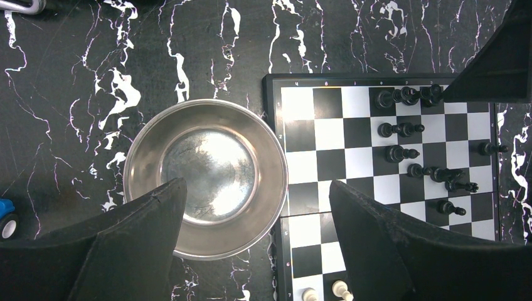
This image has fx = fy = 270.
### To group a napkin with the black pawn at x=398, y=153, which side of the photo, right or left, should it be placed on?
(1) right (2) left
(1)

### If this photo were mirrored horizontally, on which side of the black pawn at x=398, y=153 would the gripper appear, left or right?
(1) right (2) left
(1)

